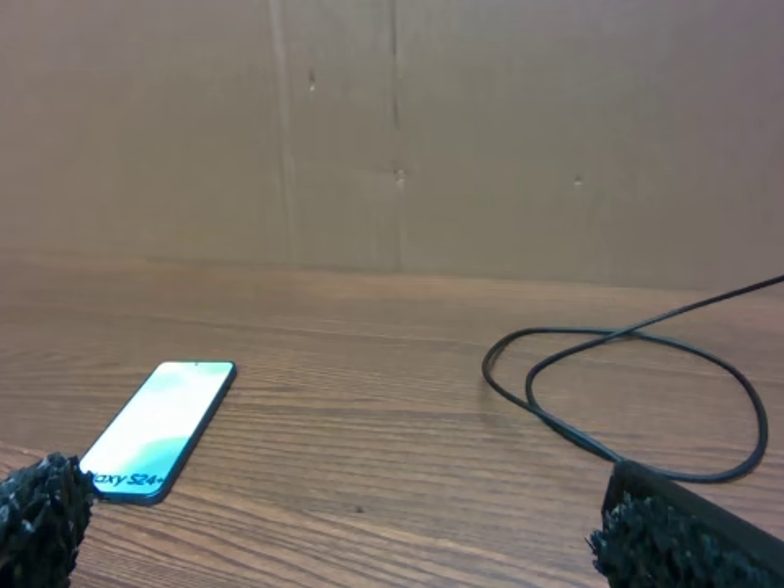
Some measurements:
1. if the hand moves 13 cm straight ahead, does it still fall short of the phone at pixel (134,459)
yes
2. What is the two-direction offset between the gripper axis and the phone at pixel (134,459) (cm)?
15.3 cm left and 19.0 cm down
